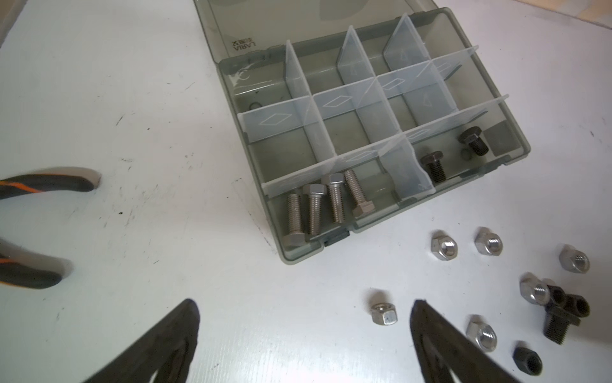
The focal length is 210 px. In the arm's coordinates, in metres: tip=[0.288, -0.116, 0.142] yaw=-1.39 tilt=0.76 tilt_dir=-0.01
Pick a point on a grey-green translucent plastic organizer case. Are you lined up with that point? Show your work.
Grey-green translucent plastic organizer case: at (300, 254)
Where the gripper would land if lowered vertically: (282, 279)
Offset right in the picture ≈ 0.010 m
Offset up in the picture ≈ 0.024 m
Picture right, in the arm's axes = (cos(yaw), sin(yaw)) = (cos(-1.39), sin(-1.39)) = (0.180, -0.984)
Picture up, in the arm's axes = (-sin(yaw), cos(yaw)) = (0.984, 0.180)
Move = offset right × picture right + offset up × picture up = 0.010 × (0.180, -0.984) + 0.024 × (0.984, 0.180) = (0.025, -0.006) m
New position = tip + move = (0.288, -0.116) + (0.025, -0.006) = (0.313, -0.122) m
Length of the move = √(0.025² + (-0.006)²) = 0.026 m
Lined up (within 0.02 m)? 0.026 ≥ 0.02, so no
